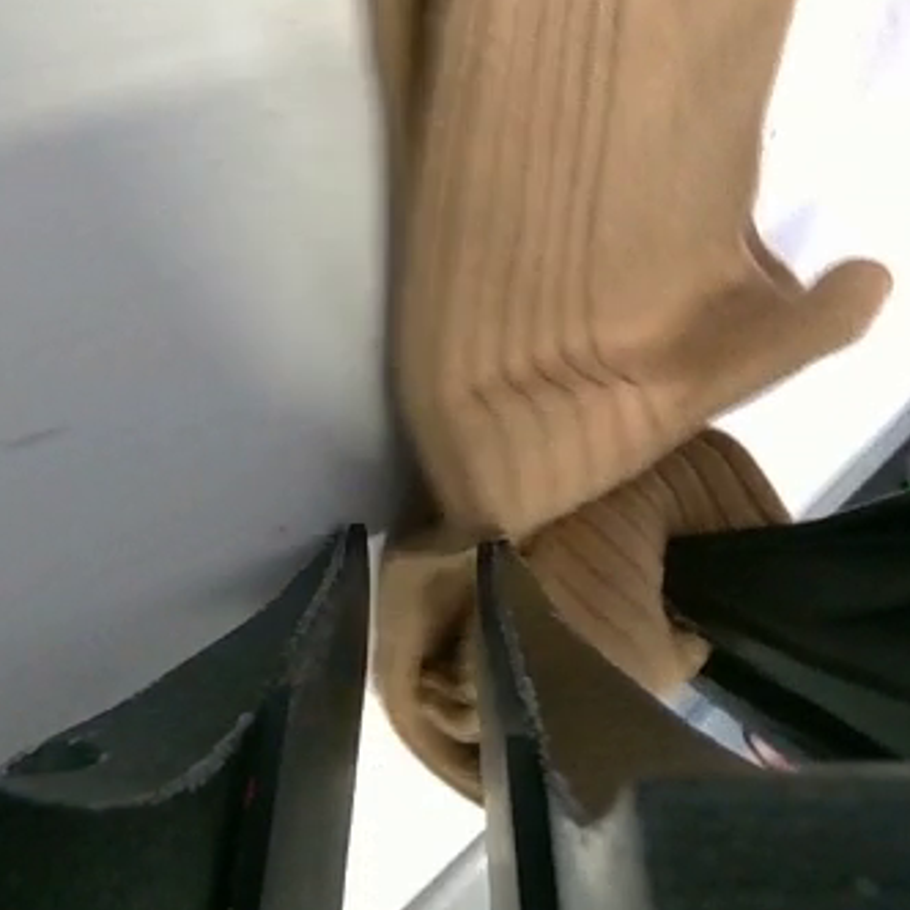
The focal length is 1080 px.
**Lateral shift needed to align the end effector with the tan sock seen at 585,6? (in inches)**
Right by 0.8in.

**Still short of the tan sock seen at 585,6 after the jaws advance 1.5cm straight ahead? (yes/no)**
Yes.

